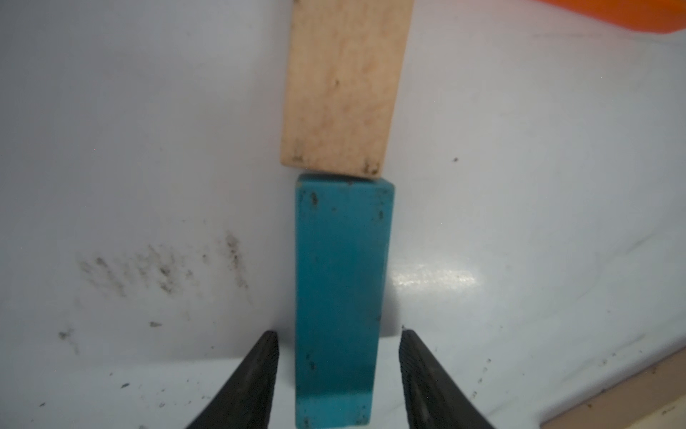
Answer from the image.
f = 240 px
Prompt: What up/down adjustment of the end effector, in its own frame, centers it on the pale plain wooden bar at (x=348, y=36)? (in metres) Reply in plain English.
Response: The up/down offset of the pale plain wooden bar at (x=348, y=36) from the tool axis, in the gripper's own frame, is 0.097 m up.

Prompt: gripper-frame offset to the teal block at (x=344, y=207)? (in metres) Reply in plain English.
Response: The arm brings its fingertips to the teal block at (x=344, y=207) by translating the gripper 0.001 m right, 0.057 m up and 0.000 m forward.

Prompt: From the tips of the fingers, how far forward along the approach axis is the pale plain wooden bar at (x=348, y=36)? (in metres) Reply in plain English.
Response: Counting only the direction the gripper points, the pale plain wooden bar at (x=348, y=36) is ahead of the jaw tips by 0.009 m.

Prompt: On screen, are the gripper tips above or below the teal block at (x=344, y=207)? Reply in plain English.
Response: In the picture, the gripper tips are below the teal block at (x=344, y=207).

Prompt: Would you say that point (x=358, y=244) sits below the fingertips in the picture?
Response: No.

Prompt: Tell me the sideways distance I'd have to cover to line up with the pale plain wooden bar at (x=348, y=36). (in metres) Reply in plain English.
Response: Measured sideways from the fingers, the position of the pale plain wooden bar at (x=348, y=36) is 0.002 m right.

